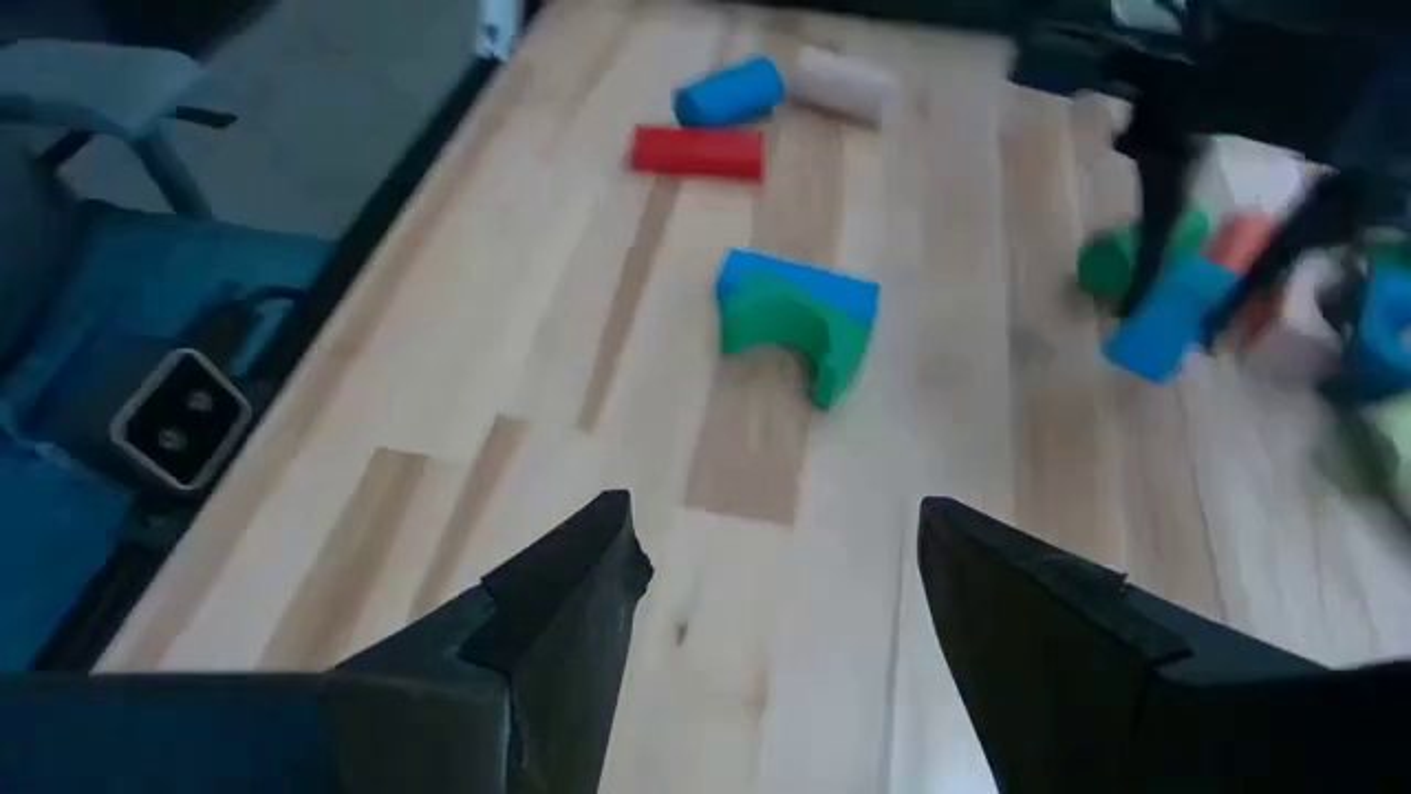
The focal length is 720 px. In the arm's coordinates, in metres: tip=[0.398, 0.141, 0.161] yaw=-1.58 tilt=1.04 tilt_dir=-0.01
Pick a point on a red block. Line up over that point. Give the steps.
Red block: pixel (684, 153)
Going straight down, the gripper lands at: (747, 762)
Error right in the image ~ -0.031 m
Error up in the image ~ 0.301 m
Image right, in the arm's axes = (cos(yaw), sin(yaw)) = (cos(-1.58), sin(-1.58)) = (-0.009, -1.000)
Image up, in the arm's axes = (-sin(yaw), cos(yaw)) = (1.000, -0.009)
Move = error right * image right + error up * image up = -0.031 * (-0.009, -1.000) + 0.301 * (1.000, -0.009) = (0.301, 0.028) m
Goal = tip + move = (0.398, 0.141) + (0.301, 0.028) = (0.699, 0.169) m
Distance to move = sqrt(0.301**2 + 0.028**2) = 0.302 m
Lined up already (within 0.02 m)? 0.302 >= 0.02, so no
